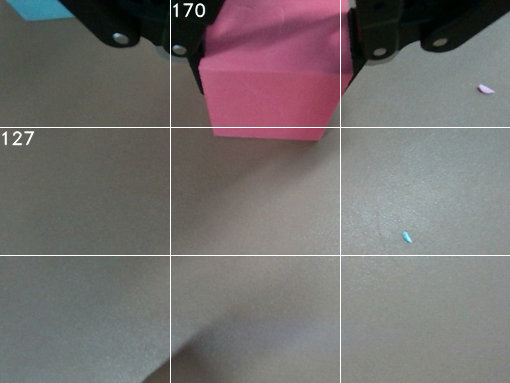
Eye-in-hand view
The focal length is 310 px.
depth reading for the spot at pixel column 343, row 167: 6.6 inches
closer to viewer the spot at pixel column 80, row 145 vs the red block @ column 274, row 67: the red block @ column 274, row 67
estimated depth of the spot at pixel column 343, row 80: 4.8 inches
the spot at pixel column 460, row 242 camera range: 6.1 inches
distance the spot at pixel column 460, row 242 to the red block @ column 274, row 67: 5.0 inches
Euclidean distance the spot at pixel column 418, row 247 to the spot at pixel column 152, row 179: 5.7 inches
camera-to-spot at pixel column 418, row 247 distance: 6.1 inches
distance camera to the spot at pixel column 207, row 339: 5.9 inches
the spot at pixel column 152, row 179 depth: 6.7 inches
